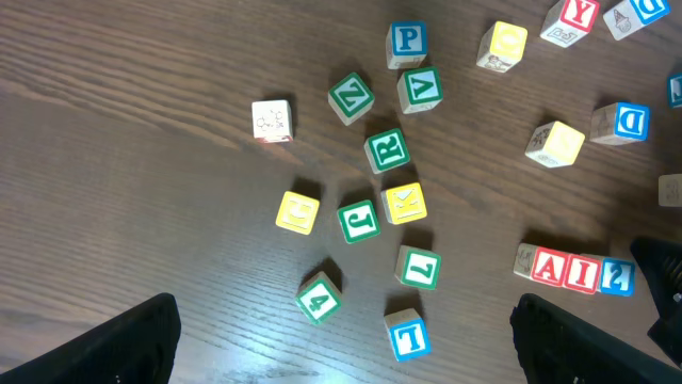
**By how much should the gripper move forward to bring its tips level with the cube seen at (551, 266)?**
6.6 in ahead.

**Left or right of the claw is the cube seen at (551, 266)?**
Right, judging by the image.

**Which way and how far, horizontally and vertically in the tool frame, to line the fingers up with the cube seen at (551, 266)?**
Move 7.1 in to the right and 4.5 in down.

